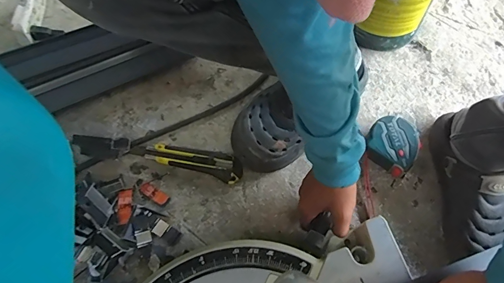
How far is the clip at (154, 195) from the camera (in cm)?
54.5
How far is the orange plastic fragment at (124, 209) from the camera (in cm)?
53.5
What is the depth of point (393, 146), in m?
0.56
